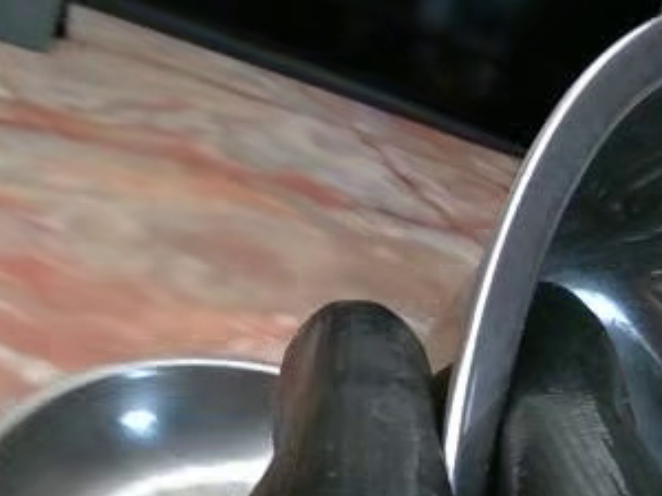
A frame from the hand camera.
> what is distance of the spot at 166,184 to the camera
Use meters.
0.584 m.
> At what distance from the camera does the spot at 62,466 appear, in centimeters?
The spot at 62,466 sits about 28.5 cm away.
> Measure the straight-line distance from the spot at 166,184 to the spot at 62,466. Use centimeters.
Looks like 31.8 cm.
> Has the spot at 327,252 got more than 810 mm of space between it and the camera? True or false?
false
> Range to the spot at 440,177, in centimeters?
About 83.6 cm.
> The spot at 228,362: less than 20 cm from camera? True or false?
false
